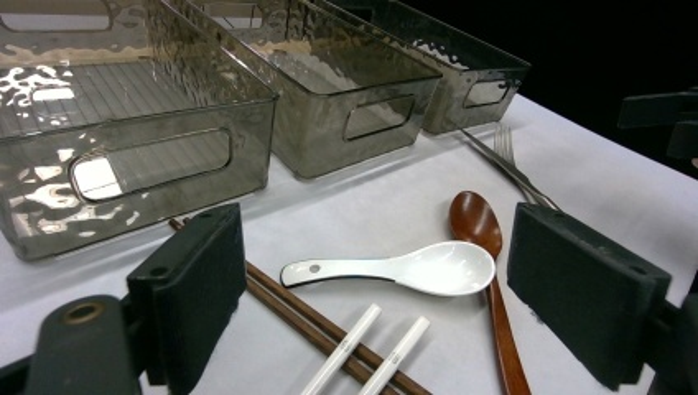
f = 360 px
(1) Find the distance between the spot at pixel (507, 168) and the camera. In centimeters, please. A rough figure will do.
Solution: about 37 centimeters
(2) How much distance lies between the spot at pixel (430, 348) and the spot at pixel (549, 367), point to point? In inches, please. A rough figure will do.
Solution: about 3 inches
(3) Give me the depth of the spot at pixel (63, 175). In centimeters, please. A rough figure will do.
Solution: about 17 centimeters
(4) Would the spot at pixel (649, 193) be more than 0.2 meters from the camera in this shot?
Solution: yes
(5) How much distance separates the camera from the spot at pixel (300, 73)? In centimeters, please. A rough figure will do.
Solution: about 45 centimeters
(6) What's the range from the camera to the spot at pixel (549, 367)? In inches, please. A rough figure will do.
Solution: about 8 inches
